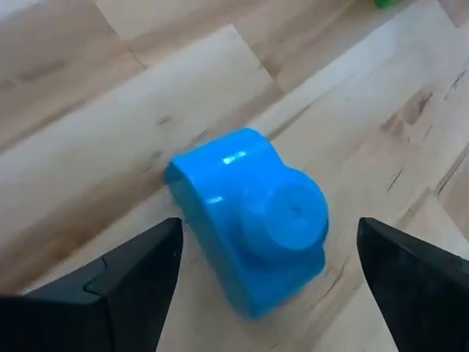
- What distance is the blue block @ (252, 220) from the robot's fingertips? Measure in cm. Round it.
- about 3cm
